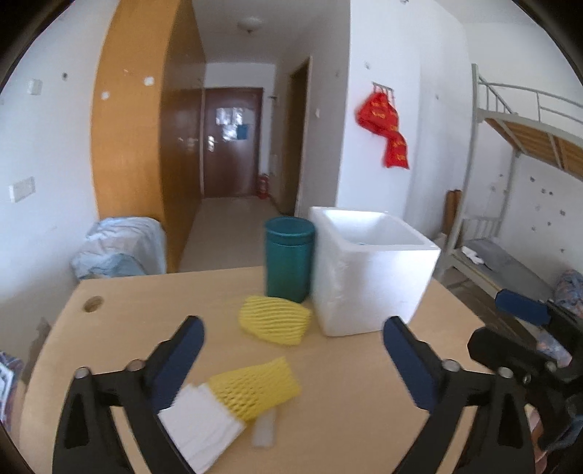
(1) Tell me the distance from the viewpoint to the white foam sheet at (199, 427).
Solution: The camera is 18 centimetres from the white foam sheet at (199, 427).
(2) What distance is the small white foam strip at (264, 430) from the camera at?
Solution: 20 centimetres.
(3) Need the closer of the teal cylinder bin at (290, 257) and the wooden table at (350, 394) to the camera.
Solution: That would be the wooden table.
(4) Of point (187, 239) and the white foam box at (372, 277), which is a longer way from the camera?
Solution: My answer is point (187, 239).
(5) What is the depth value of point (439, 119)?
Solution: Looks like 147 centimetres.
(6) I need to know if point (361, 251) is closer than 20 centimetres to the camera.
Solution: No
